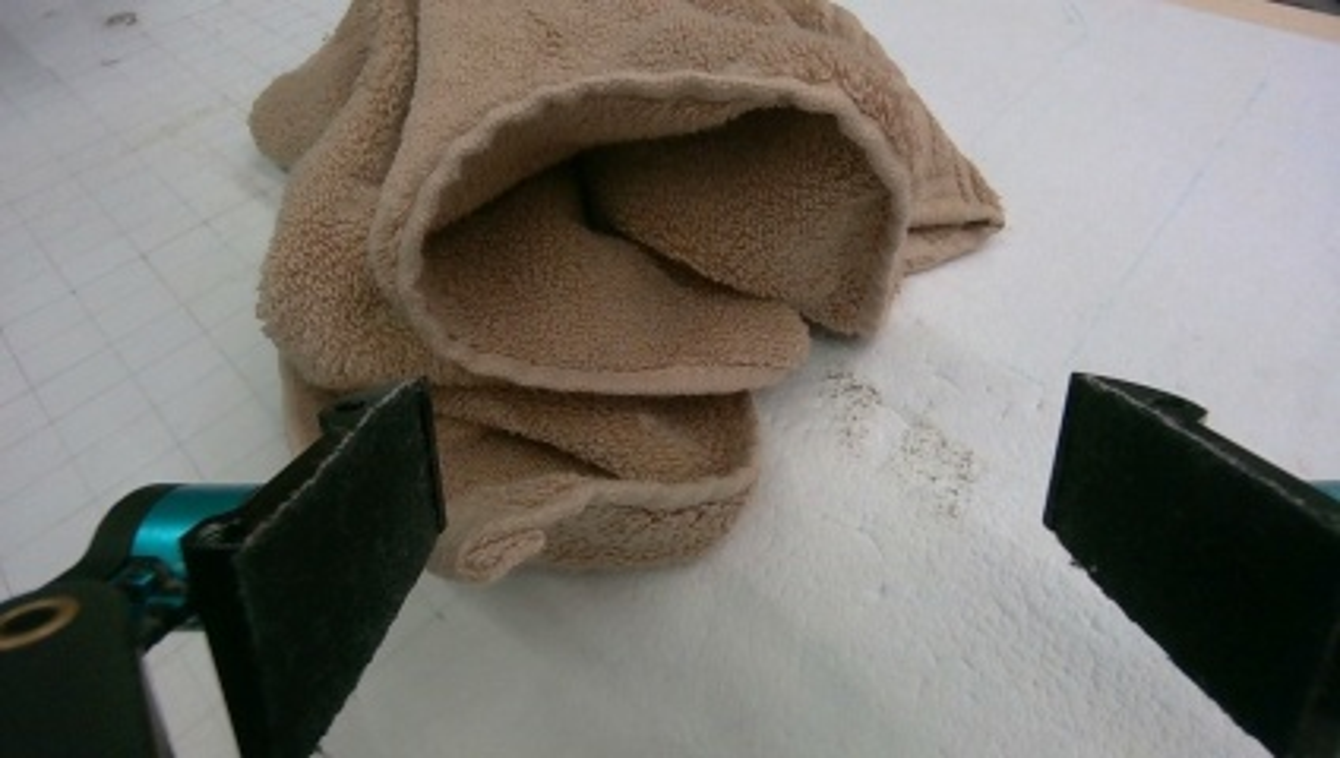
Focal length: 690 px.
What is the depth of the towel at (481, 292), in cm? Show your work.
Physical span ≈ 15.0 cm
Endpoints: (260, 292), (892, 292)
Span in pixels = 892 − 260 = 632 px
Depth = focal length × physical span / span in pixels = 690 × 15.0 / 632 = 16.4 cm
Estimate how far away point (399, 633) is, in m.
0.159
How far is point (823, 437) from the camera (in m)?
0.185
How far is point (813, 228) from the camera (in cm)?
15.7
